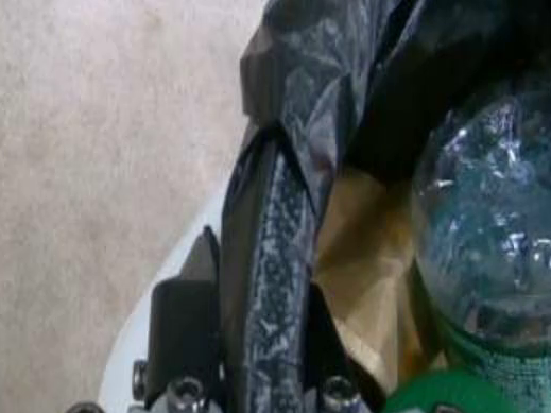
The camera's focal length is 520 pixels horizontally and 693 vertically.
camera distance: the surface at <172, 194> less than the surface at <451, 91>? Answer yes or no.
No
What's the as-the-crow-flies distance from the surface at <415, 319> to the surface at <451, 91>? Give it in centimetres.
5.4 centimeters
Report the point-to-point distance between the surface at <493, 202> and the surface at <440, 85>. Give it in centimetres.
2.9 centimeters
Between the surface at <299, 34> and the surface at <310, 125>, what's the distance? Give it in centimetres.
1.4 centimeters
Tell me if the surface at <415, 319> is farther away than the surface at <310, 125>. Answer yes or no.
Yes
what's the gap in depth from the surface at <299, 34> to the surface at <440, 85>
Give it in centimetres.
6.1 centimeters
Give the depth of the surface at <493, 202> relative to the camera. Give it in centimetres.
16.0 centimeters
